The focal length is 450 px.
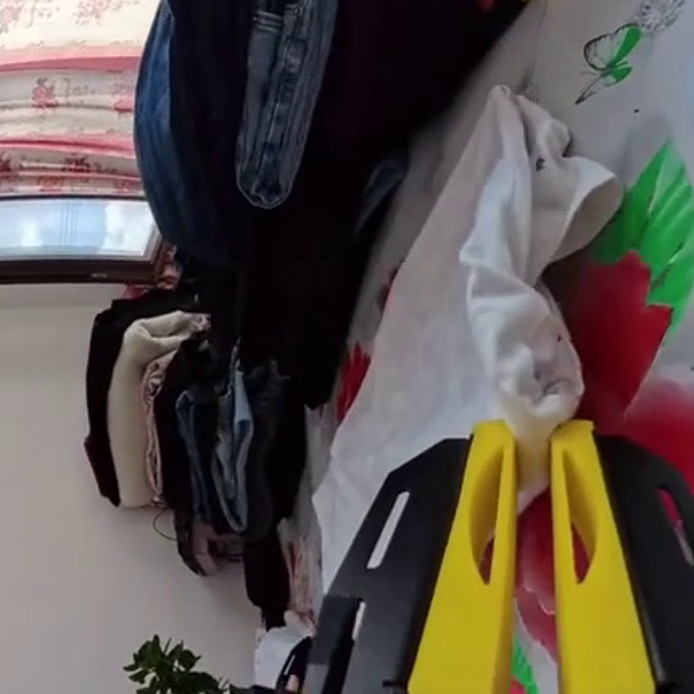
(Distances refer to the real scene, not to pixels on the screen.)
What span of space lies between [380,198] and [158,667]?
1373 millimetres

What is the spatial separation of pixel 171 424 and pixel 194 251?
1.666 feet

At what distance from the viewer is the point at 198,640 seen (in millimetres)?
1626

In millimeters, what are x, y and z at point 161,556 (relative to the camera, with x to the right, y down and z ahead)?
(-847, 825, 1804)

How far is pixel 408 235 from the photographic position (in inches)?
20.73

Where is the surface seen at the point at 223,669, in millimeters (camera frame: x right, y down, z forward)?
(-605, 1232, 1572)

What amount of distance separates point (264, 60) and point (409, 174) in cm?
21.8

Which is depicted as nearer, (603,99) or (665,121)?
(665,121)

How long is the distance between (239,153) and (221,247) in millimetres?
120

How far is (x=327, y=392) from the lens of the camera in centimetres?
79.8

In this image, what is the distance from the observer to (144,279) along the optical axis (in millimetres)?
1956

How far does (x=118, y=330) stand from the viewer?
3.194ft

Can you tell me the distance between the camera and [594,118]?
241 mm

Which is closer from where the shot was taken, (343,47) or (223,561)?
(343,47)

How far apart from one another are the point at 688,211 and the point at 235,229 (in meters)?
0.496

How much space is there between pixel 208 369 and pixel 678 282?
91.7 cm

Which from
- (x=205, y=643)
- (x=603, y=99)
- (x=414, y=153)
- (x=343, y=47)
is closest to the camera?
(x=603, y=99)

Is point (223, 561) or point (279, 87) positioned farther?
point (223, 561)

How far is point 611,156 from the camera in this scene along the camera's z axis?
22.3 cm

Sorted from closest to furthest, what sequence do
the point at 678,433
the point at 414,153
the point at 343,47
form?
1. the point at 678,433
2. the point at 343,47
3. the point at 414,153

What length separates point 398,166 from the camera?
1.814ft

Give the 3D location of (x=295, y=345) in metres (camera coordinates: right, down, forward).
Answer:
(-0.081, -0.004, 0.734)

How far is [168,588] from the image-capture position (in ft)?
5.662
